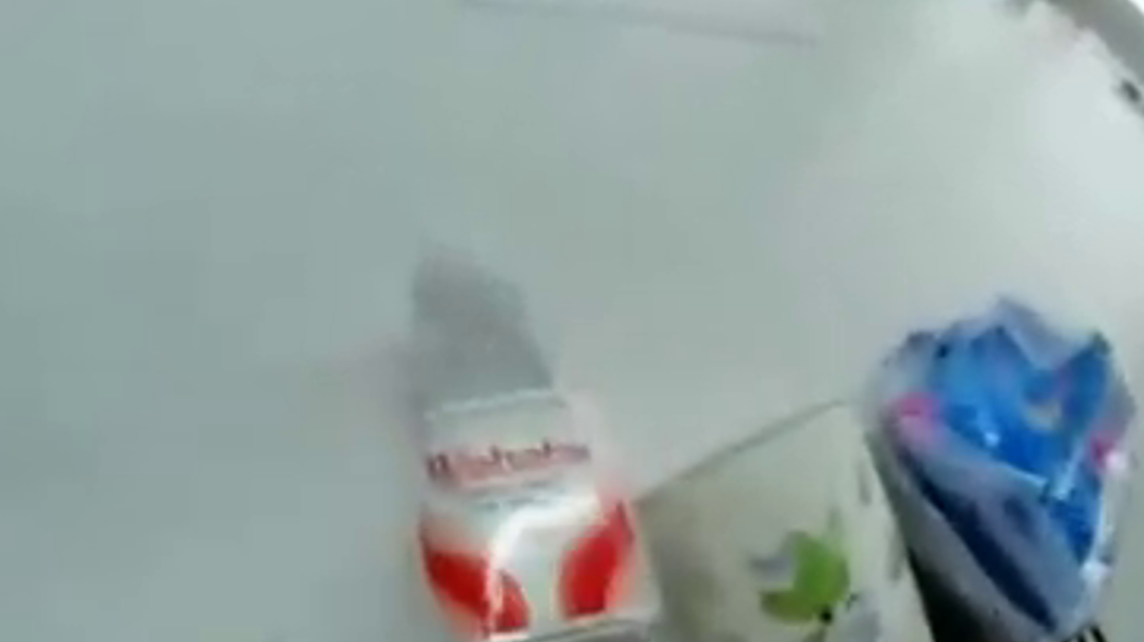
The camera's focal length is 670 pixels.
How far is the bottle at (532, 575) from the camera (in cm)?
14.1
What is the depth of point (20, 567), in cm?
14.5
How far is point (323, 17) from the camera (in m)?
0.302
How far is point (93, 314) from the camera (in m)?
0.191
